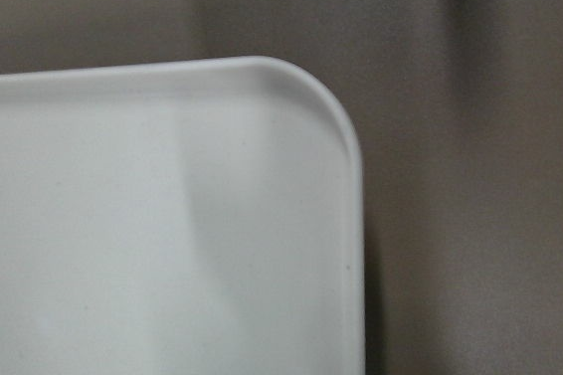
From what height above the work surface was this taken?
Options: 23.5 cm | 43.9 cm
23.5 cm
